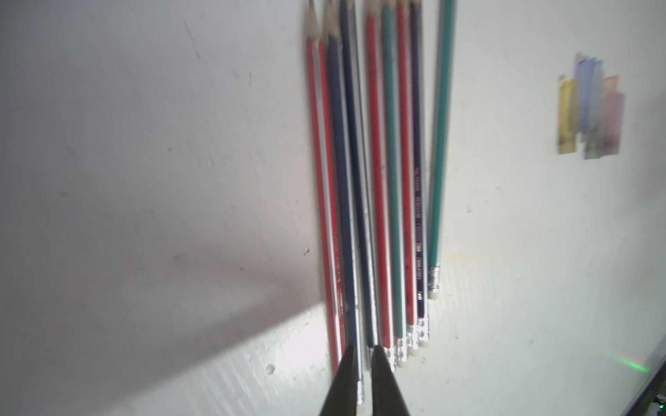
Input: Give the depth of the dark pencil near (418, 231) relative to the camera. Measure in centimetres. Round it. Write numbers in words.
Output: fourteen centimetres
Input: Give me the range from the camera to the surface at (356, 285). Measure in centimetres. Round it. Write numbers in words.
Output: twelve centimetres
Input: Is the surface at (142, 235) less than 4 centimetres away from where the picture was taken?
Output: nope
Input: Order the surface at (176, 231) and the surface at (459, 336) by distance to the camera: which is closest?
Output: the surface at (176, 231)
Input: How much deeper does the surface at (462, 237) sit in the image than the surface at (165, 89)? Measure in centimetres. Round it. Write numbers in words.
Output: seven centimetres
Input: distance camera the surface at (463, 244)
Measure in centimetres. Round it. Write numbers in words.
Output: sixteen centimetres
